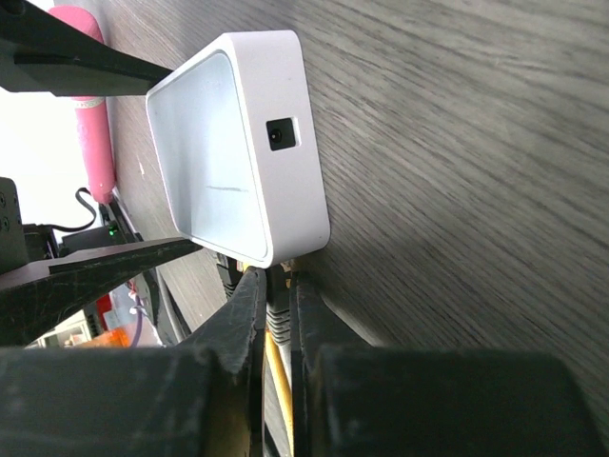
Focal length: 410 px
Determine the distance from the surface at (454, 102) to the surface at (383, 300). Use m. 0.059 m
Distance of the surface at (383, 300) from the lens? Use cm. 12.0 cm
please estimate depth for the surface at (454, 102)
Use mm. 84 mm
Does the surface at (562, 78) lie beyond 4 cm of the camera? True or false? True
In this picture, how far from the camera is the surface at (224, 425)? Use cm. 4.6 cm
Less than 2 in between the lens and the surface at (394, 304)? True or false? False
